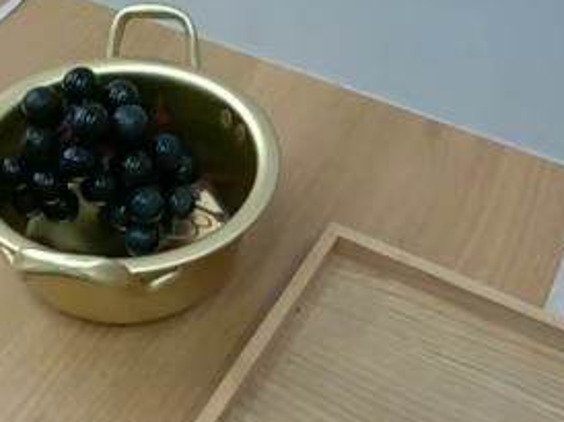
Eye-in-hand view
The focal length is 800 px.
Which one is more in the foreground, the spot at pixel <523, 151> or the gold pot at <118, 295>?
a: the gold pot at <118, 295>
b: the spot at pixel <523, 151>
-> a
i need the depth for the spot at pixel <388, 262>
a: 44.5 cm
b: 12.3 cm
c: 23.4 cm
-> a
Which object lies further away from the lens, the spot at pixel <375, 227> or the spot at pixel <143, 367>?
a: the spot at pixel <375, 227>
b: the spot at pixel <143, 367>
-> a
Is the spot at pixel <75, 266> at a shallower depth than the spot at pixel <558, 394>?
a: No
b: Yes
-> b
